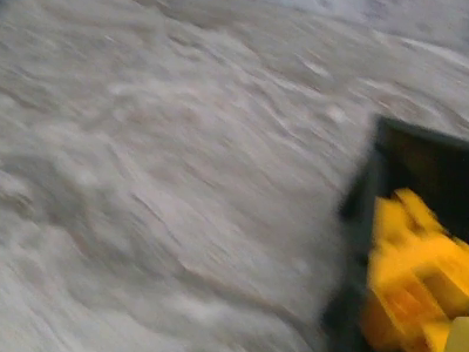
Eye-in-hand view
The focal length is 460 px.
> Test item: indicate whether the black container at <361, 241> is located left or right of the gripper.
Right for the black container at <361, 241>.
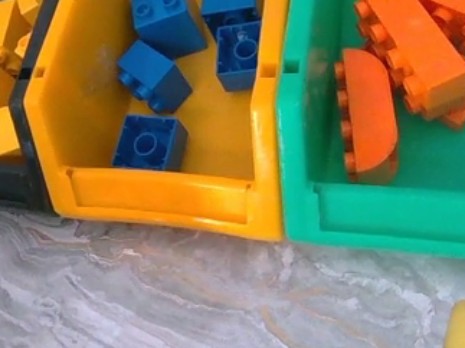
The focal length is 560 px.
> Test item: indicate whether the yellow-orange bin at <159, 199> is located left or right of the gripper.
Left for the yellow-orange bin at <159, 199>.
